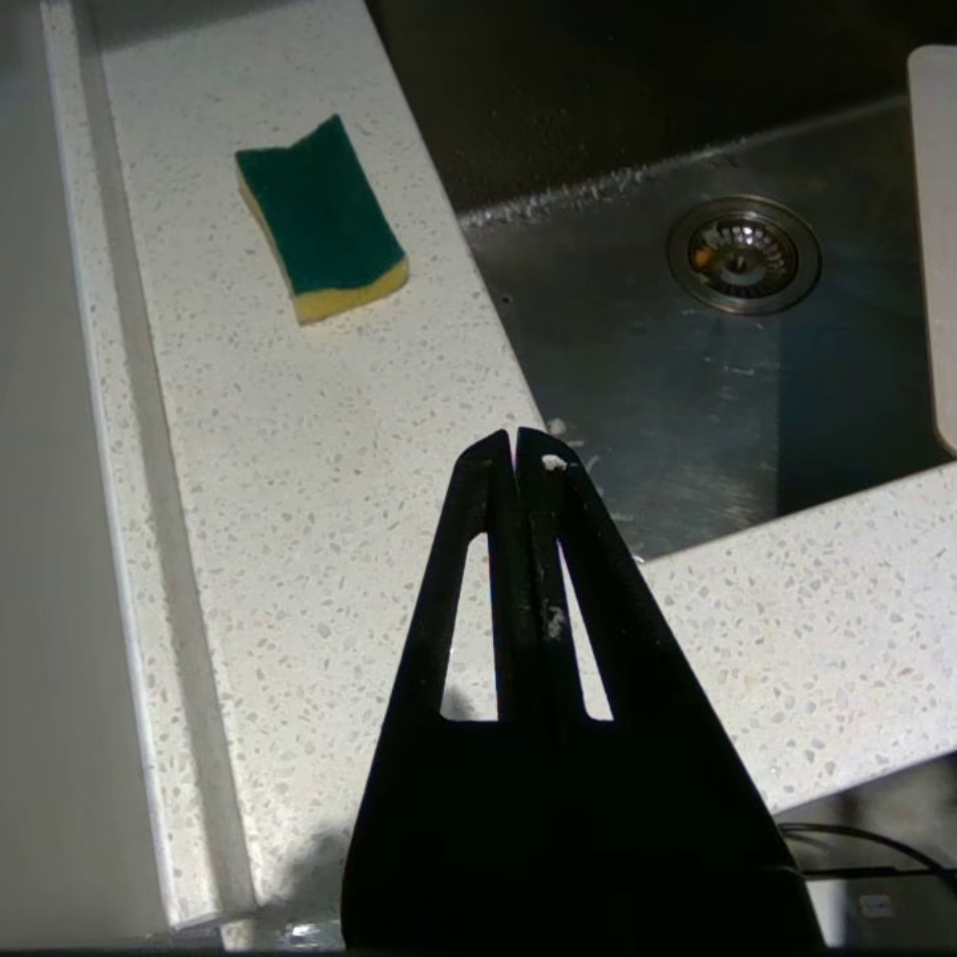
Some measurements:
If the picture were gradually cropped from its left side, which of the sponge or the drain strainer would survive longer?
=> The drain strainer.
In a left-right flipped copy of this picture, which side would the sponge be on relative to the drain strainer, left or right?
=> Right.
